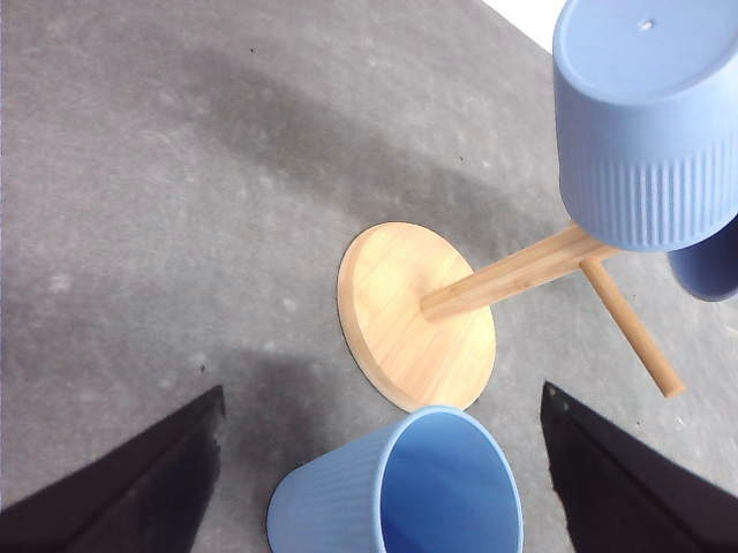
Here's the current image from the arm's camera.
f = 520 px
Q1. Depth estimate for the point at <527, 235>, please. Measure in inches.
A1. Somewhere near 21.8 in.

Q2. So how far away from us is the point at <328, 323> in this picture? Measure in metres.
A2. The depth is 0.347 m.

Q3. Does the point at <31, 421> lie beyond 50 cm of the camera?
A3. No

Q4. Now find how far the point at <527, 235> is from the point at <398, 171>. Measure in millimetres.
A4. Just about 179 mm.

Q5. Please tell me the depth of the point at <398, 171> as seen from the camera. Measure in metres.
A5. 0.454 m from the camera.

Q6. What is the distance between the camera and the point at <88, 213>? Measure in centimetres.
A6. About 27.4 cm from the camera.

